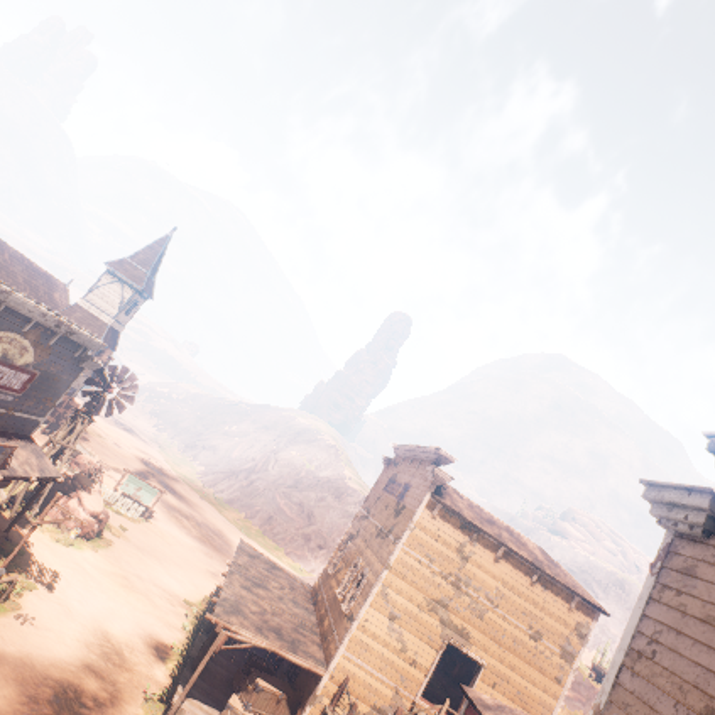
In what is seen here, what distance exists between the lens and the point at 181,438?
81660mm

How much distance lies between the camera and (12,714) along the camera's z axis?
15.9 meters

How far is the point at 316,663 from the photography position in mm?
20261

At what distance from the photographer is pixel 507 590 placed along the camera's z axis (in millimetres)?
21287

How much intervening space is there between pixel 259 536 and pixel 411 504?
41.6 metres

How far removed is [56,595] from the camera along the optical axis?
22986 millimetres

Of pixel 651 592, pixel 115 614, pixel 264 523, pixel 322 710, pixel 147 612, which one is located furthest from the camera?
pixel 264 523

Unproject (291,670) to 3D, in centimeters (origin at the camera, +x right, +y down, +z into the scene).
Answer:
(-271, 1295, 2429)

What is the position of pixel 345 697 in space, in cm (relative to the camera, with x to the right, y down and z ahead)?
(-36, 1158, 2002)

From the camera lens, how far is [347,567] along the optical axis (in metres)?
25.8

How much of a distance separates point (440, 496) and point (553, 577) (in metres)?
5.18

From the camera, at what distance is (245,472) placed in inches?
2780

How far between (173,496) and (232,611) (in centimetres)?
3428

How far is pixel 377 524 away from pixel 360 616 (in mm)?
5240

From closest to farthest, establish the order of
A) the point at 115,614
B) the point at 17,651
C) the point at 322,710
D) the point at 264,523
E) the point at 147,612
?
the point at 17,651
the point at 322,710
the point at 115,614
the point at 147,612
the point at 264,523

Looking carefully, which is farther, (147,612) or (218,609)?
(147,612)

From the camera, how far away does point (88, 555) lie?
28532mm

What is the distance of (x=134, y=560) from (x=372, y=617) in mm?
17237

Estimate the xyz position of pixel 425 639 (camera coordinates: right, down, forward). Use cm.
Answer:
(249, 1005, 2064)

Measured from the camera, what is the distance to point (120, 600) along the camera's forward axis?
2616 cm

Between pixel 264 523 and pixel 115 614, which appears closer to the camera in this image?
pixel 115 614

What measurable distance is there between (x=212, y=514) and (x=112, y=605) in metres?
31.5

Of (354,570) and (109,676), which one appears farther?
(354,570)
